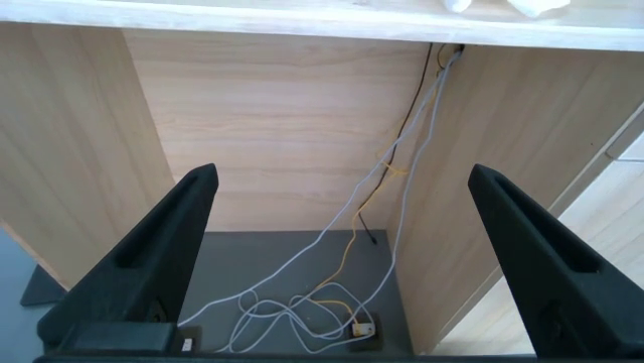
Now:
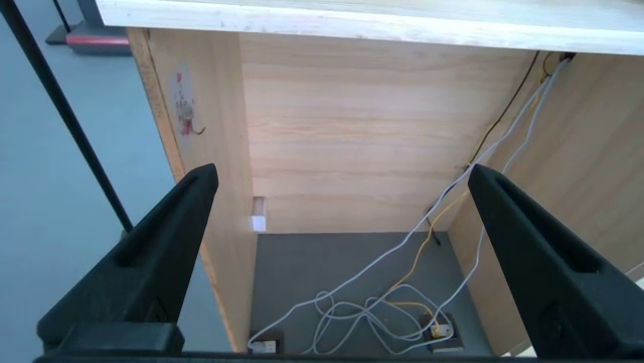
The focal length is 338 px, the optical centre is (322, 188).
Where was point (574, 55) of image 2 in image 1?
[463, 48]
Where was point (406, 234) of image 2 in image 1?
[343, 232]
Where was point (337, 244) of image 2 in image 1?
[271, 242]
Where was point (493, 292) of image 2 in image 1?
[414, 291]
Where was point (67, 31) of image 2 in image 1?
hidden
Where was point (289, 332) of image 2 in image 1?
[206, 330]
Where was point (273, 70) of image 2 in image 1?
[165, 66]
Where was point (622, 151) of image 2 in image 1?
[492, 144]
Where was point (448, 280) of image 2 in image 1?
[379, 279]
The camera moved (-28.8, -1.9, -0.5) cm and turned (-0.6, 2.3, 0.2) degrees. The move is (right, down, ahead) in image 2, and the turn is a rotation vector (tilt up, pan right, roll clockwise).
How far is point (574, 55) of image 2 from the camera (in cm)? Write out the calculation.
In image 1: (463, 48)
Lens distortion: small
Corrected for the turn = (463, 48) rotated by (0.6, -2.3, -0.2) degrees = (447, 46)
Parallax in x = 447 - 574 = -127 px
Pixels from centre = 447 - 322 = 125 px
Depth = (focal length · move right - pixels from centre · move ahead) / parallax = (338 · (-28.8) - 125 · (-0.5)) / (-127) = (-9734.4 - (-62.5)) / (-127) = -9671.9 / (-127) = 76.2 cm
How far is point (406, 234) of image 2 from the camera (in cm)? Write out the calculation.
In image 1: (343, 232)
Lens distortion: small
Corrected for the turn = (343, 232) rotated by (0.6, -2.3, -0.2) degrees = (330, 228)
Parallax in x = 330 - 406 = -76 px
Pixels from centre = 330 - 322 = 8 px
Depth = (focal length · move right - pixels from centre · move ahead) / parallax = (338 · (-28.8) - 8 · (-0.5)) / (-76) = (-9734.4 - (-4)) / (-76) = -9730.4 / (-76) = 128.0 cm
